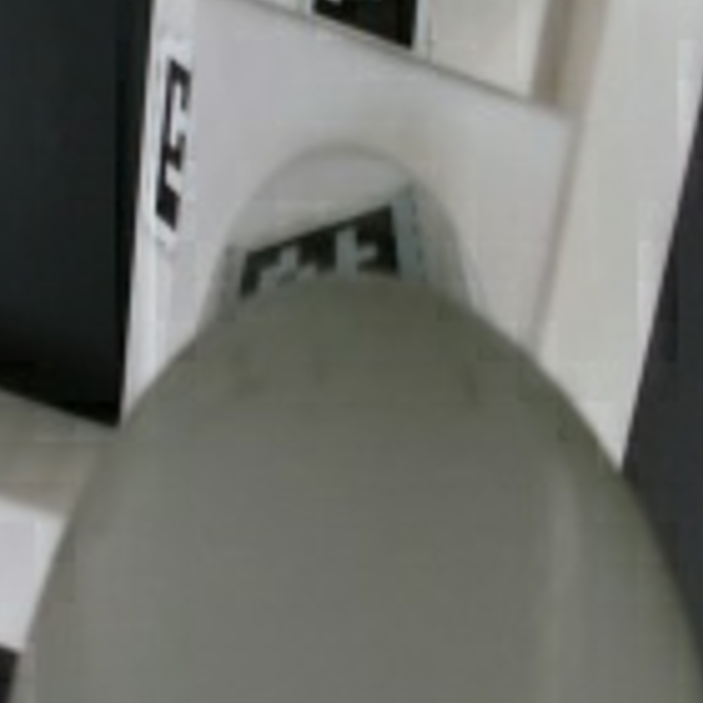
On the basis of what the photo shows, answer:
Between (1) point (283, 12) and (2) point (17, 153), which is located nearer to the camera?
(1) point (283, 12)

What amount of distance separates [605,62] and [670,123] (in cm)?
1.4

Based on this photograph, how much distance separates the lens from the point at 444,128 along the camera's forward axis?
0.119 m

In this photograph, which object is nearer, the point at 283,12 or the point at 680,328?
the point at 283,12

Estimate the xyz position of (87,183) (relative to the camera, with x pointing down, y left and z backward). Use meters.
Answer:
(-0.022, 0.061, -0.180)

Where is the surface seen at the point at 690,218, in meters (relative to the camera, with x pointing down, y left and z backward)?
(-0.017, -0.078, -0.191)

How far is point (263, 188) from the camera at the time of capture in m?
0.117

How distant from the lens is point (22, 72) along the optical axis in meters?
0.174

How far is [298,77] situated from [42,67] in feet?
0.283

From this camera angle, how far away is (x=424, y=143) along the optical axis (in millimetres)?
119

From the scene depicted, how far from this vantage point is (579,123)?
0.157 metres

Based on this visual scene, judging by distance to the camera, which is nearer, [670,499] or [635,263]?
[635,263]

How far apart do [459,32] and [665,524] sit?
95 millimetres

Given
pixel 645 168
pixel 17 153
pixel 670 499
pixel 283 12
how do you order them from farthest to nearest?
pixel 670 499 → pixel 17 153 → pixel 645 168 → pixel 283 12

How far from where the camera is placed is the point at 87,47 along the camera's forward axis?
174 millimetres

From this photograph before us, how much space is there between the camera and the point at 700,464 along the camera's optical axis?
0.669 feet

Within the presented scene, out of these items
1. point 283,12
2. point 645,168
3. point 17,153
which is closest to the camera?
point 283,12

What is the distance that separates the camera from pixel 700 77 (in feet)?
0.504

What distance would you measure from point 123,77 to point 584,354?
0.343ft

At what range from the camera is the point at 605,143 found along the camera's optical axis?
0.155 meters

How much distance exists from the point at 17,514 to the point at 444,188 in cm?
9.9

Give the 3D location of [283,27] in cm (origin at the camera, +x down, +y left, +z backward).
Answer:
(-2.6, 1.0, -11.4)
